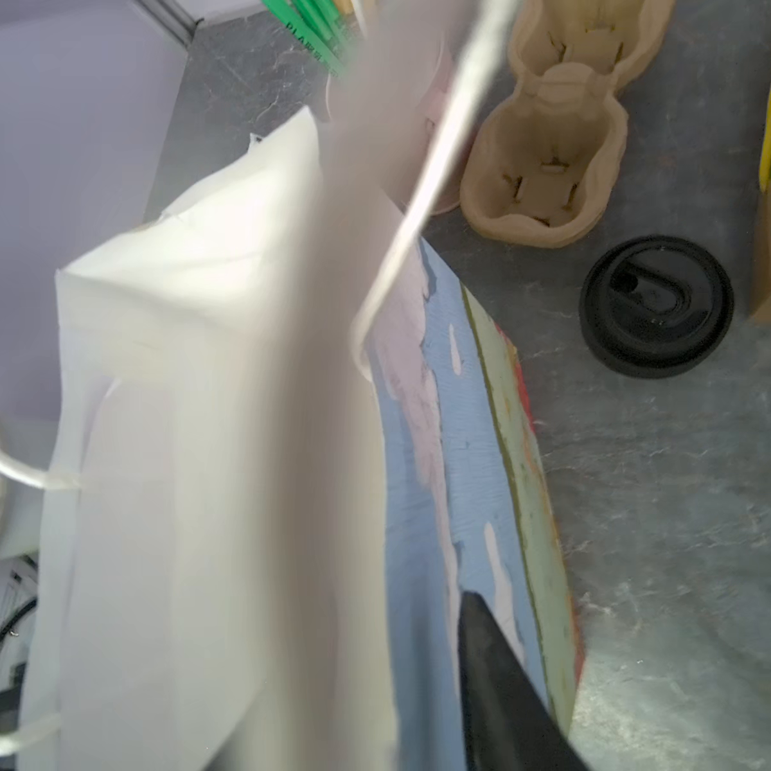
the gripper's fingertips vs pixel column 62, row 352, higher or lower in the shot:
Lower.
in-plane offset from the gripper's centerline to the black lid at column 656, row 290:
Right by 7 inches, up by 0 inches.
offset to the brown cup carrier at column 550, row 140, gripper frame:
Right by 5 inches, up by 3 inches, forward by 12 inches.
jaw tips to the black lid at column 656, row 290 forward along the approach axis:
8 inches.
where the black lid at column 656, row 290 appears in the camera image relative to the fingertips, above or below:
Above.
